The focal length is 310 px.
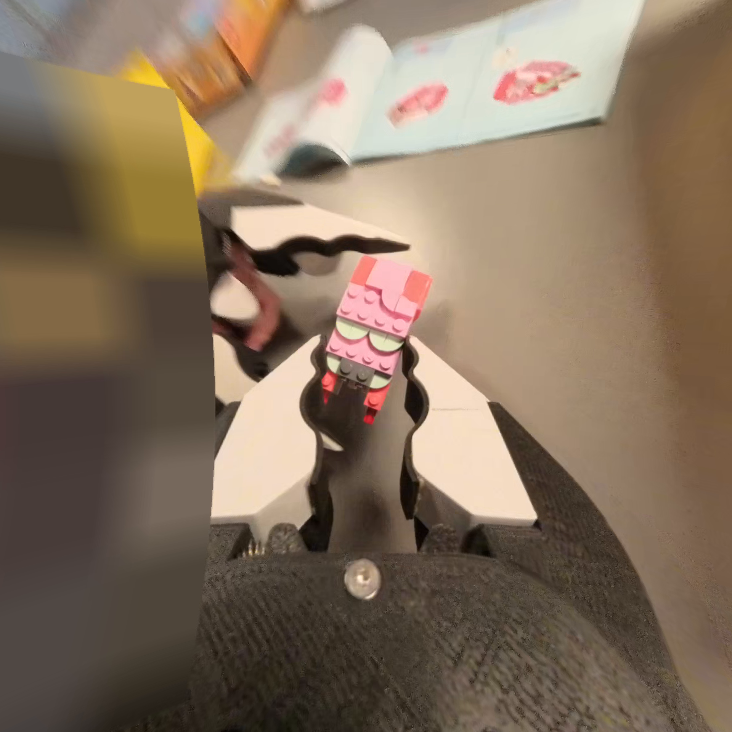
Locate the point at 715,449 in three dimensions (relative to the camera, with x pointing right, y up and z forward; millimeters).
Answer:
(135, -32, 119)

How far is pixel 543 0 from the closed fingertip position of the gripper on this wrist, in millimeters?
307

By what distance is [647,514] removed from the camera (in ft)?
0.402

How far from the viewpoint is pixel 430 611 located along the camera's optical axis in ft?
0.153

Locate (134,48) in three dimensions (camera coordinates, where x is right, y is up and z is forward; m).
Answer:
(-1.327, 1.819, 1.762)

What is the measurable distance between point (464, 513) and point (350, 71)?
1.242ft

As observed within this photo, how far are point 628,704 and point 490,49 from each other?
1.192 ft

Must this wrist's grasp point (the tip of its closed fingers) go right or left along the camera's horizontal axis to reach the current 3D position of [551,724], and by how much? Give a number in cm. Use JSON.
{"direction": "right", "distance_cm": 2.3}

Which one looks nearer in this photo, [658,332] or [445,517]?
[445,517]

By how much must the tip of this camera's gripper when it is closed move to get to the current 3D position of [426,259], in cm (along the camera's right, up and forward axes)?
(4.2, 6.1, 6.0)

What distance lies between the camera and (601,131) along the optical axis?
7.12 inches

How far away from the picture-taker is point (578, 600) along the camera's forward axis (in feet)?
0.167

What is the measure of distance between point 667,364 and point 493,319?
0.077 meters

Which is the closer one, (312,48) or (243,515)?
(243,515)

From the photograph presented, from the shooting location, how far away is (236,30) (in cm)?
43.5

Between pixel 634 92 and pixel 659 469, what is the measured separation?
8.30 inches

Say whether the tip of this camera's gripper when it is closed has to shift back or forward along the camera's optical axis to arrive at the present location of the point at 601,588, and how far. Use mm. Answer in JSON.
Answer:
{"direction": "back", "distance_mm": 101}

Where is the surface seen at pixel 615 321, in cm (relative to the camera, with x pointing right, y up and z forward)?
(12.0, 2.2, 14.8)

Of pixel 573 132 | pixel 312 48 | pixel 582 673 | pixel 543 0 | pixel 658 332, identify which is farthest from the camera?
pixel 312 48

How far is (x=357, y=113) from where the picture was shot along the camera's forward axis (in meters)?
0.287

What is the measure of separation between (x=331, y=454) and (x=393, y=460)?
0.045m

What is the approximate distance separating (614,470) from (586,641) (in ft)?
0.380

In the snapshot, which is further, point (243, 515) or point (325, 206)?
point (325, 206)

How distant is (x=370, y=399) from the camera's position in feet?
0.455

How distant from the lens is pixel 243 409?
0.091m

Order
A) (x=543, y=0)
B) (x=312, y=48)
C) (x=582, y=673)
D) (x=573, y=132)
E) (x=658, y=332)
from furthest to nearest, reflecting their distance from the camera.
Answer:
(x=312, y=48), (x=543, y=0), (x=573, y=132), (x=658, y=332), (x=582, y=673)

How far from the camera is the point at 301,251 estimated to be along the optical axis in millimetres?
186
